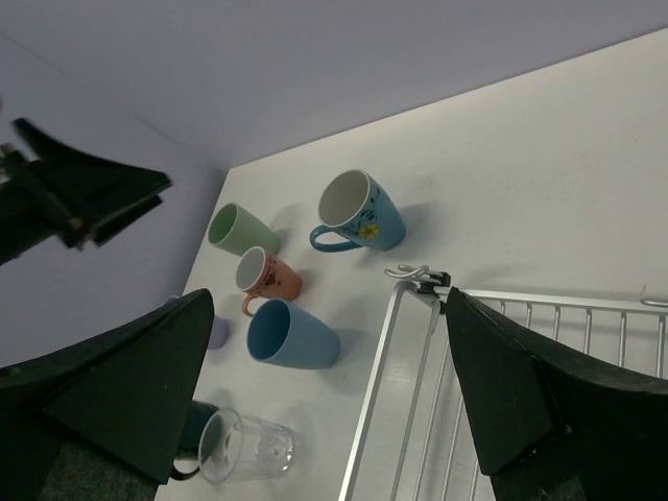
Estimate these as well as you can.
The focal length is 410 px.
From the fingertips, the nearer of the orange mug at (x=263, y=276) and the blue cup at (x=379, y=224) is the blue cup.
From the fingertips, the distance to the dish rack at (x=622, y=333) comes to 32.0 cm.
